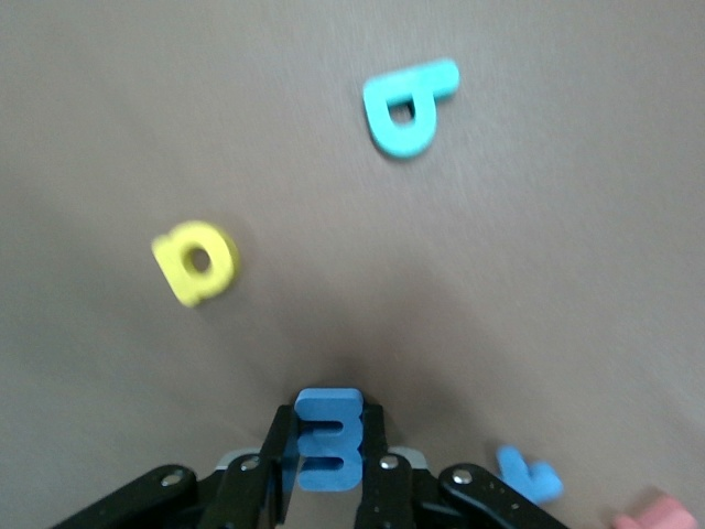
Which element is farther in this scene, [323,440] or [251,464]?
[323,440]

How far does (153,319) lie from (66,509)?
0.288ft

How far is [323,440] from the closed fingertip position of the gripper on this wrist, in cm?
1.9

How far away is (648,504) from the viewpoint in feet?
0.51

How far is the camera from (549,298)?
148 millimetres

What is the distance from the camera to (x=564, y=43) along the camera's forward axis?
0.14 meters

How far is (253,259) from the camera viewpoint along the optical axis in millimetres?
153

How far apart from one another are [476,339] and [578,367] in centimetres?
3.8

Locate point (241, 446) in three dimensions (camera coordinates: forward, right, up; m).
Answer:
(0.162, -0.043, -0.068)

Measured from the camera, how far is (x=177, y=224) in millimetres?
153

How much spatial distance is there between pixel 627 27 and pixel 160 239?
0.17m

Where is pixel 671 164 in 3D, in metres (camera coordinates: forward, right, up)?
(0.141, 0.105, 0.035)

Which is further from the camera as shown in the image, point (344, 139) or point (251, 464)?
point (344, 139)

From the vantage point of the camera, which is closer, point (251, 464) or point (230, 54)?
point (251, 464)

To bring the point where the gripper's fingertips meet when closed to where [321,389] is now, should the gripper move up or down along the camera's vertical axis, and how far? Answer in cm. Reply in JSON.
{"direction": "up", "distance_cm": 1.8}

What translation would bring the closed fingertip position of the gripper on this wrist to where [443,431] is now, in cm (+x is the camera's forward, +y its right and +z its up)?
(-0.8, 4.2, 0.3)

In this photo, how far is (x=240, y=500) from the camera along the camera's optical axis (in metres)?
0.10

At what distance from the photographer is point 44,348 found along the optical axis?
0.528ft

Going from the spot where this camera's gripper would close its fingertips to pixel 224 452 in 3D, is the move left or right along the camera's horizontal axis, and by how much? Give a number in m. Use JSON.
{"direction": "left", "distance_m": 0.040}

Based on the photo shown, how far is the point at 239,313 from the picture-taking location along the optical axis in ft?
0.51

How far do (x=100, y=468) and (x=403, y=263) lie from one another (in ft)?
0.47

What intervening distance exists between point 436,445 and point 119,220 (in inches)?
5.59

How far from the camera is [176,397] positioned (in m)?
0.16

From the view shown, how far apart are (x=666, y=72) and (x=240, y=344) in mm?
171

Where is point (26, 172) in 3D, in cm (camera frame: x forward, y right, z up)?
(15.3, -11.9, 3.5)
